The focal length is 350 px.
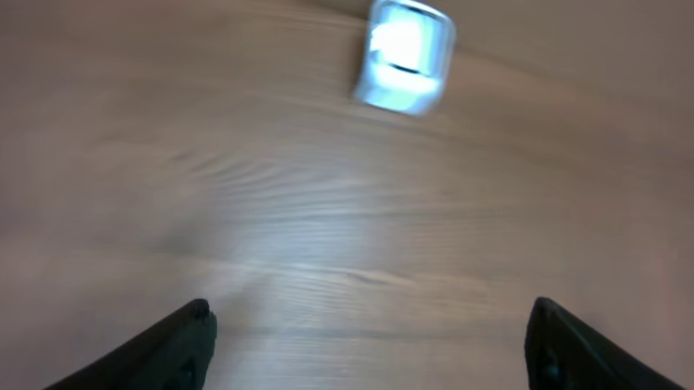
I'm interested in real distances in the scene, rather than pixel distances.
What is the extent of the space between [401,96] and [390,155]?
81 mm

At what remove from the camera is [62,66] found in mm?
391

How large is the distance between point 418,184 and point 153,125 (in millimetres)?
348

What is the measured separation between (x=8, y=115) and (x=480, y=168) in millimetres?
593

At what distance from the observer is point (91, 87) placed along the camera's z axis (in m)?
0.40

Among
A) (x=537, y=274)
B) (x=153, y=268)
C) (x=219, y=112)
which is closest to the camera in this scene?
(x=153, y=268)

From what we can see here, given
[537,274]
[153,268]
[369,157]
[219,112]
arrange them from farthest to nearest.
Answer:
[537,274]
[369,157]
[219,112]
[153,268]

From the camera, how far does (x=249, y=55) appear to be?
0.47 metres

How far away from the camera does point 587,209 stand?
60.3 centimetres

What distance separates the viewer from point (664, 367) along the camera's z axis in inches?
22.83

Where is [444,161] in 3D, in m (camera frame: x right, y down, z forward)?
(0.143, -0.051, 0.528)

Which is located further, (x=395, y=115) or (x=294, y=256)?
(x=395, y=115)

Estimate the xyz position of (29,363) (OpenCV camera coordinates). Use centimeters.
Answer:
(-29.9, 15.7, 32.8)

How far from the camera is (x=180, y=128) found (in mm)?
418

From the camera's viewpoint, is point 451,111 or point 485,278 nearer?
point 485,278

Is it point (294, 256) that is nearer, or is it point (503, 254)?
point (294, 256)

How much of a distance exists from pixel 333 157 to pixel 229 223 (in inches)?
6.21

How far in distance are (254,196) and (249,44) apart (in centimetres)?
20.8

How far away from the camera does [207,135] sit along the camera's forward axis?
426 millimetres

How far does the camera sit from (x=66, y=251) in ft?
1.17

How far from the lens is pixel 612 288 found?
1.909 feet

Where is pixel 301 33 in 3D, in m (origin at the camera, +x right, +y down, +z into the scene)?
(-0.067, -0.232, 0.499)

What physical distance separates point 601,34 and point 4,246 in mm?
994
